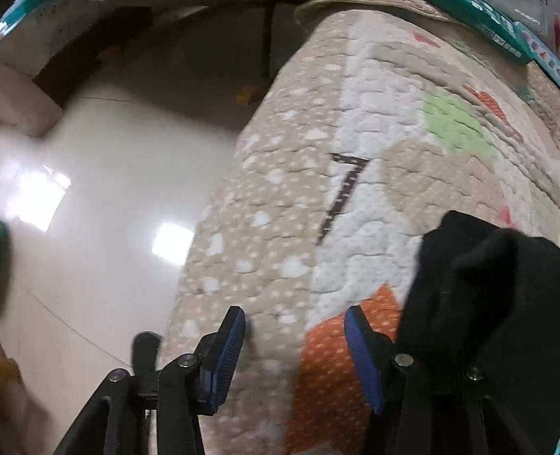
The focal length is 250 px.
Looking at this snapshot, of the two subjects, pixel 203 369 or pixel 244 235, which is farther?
pixel 244 235

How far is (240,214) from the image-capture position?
15.9 cm

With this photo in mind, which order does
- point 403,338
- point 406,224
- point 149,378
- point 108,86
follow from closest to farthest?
point 149,378 < point 403,338 < point 406,224 < point 108,86

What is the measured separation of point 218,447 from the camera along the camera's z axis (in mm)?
99

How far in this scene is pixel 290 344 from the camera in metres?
0.116

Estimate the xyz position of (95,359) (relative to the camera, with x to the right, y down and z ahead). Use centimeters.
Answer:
(-39.3, 26.2, 35.8)

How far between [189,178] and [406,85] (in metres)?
0.451

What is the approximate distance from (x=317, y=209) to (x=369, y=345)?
82 mm

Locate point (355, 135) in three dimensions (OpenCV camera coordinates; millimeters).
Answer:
(50, -63, 156)

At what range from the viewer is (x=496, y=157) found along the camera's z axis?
167 mm

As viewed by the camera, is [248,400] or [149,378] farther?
[248,400]

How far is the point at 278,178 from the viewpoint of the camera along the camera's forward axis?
15.8 centimetres

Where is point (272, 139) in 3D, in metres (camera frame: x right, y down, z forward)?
(-0.006, -0.065, 0.175)

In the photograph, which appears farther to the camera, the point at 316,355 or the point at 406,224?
the point at 406,224

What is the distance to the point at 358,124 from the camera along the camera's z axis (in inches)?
6.27

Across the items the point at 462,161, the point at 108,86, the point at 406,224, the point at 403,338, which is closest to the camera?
the point at 403,338

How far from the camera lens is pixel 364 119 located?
160 mm

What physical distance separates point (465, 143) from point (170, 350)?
0.280 meters

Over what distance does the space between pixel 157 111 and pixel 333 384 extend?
2.306 ft

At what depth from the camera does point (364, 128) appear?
0.516 ft

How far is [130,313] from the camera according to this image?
0.406 meters

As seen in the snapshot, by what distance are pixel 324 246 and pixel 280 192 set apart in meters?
0.045

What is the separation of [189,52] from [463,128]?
847mm
